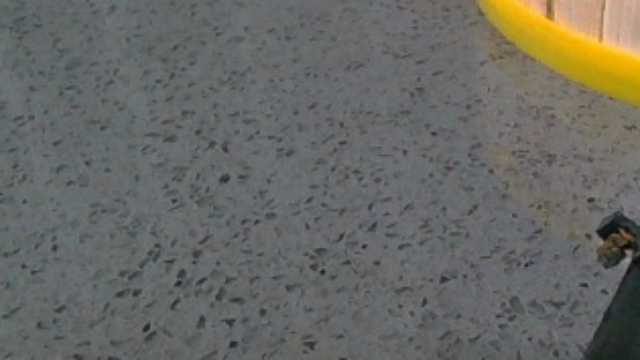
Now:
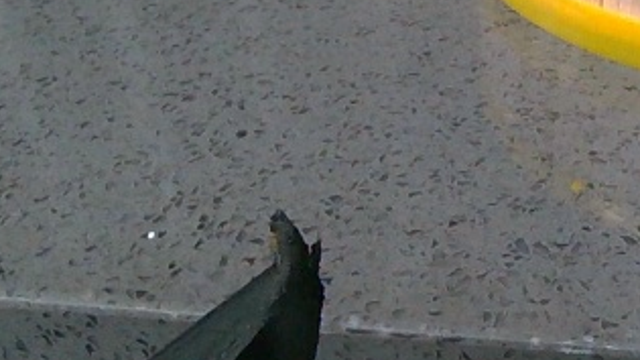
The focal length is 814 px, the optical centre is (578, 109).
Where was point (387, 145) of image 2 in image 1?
[376, 191]
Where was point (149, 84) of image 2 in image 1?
[129, 123]
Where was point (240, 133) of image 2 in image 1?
[223, 178]
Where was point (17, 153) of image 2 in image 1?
out of view
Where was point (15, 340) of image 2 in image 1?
out of view
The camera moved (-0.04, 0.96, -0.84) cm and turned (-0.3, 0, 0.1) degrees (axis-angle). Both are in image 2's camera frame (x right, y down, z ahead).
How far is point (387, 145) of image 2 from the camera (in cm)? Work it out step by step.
Same point in image 1: (376, 191)
Lens distortion: small
Without the rotation = (376, 191) rotated by (0.3, 0, -0.1) degrees = (376, 187)
Parallax in y = 187 - 145 = 42 px
Pixels from centre = 187 - 109 = 78 px
Depth = (focal length * move down - pixels from centre * move ahead) / parallax = (814 * 0.96 - 78 * (-0.84)) / 42 = (781.44 - (-65.52)) / 42 = 846.96 / 42 = 20.2 cm
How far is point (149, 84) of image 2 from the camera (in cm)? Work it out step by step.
Same point in image 1: (129, 123)
Lens distortion: small
Without the rotation = (129, 123) rotated by (0.3, 0, -0.1) degrees = (129, 120)
Parallax in y = 120 - 84 = 36 px
Pixels from centre = 120 - 109 = 11 px
Depth = (focal length * move down - pixels from centre * move ahead) / parallax = (814 * 0.96 - 11 * (-0.84)) / 36 = (781.44 - (-9.24)) / 36 = 790.68 / 36 = 22.0 cm
